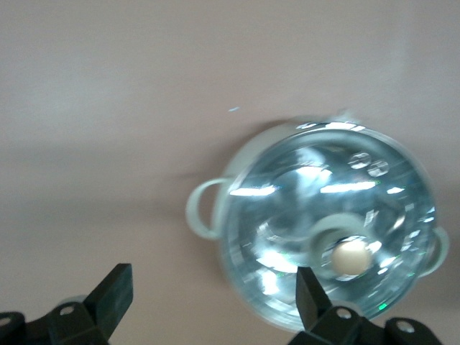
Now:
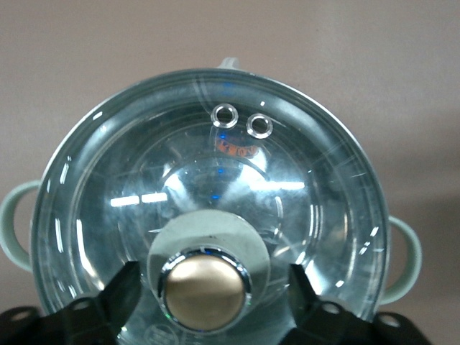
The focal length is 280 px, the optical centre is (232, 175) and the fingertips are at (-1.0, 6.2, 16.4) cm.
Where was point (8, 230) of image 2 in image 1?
[196, 213]
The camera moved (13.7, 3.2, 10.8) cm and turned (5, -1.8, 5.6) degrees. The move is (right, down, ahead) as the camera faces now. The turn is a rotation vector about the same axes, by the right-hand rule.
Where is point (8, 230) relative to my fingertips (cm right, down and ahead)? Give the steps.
Match in image 1: (196, 213)
Lens distortion: small
Corrected for the turn = (196, 213) rotated by (-5, 1.8, -5.6) degrees = (210, 241)
Parallax in x = 210 − 8 = 202 px
Pixels from centre = 210 − 232 = -22 px
Depth = (focal length × move right − pixels from centre × move ahead) ÷ parallax = (280 × 13.7 − (-22) × 10.8) ÷ 202 = (3836 − (-237.6)) ÷ 202 = 4073.6 ÷ 202 = 20.2 cm
Right of the camera ≈ -16.4 cm
Down from the camera ≈ 4.0 cm
Offset = (right, down, depth) − fingertips = (-16.4, 4.0, 20.2) − (-1.0, 6.2, 16.4) = (-15.4, -2.2, 3.8) cm
Would the fingertips close on that exact spot? no
